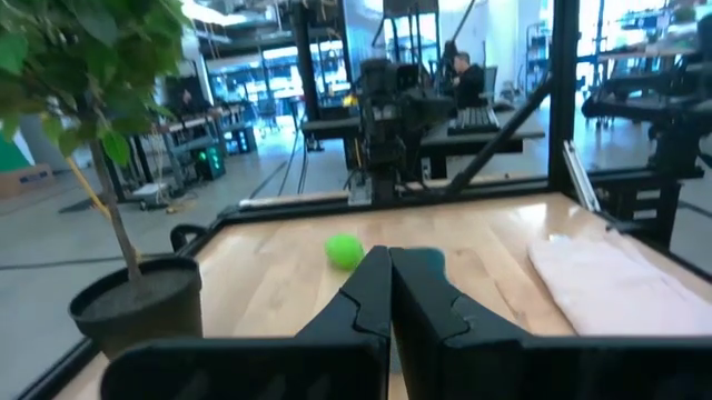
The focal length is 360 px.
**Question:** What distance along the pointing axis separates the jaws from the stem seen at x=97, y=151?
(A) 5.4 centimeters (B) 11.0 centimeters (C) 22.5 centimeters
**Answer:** C

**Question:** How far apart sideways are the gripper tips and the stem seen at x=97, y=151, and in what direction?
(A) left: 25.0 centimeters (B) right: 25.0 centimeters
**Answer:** A

